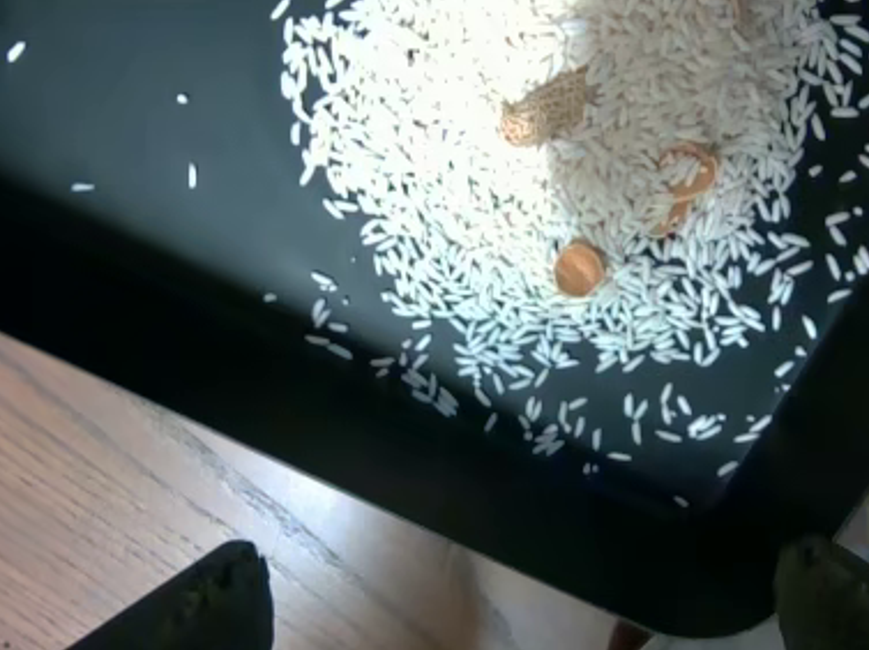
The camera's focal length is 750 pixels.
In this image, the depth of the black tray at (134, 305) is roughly 7.7 in.
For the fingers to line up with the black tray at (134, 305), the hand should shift 4.0 in to the left.
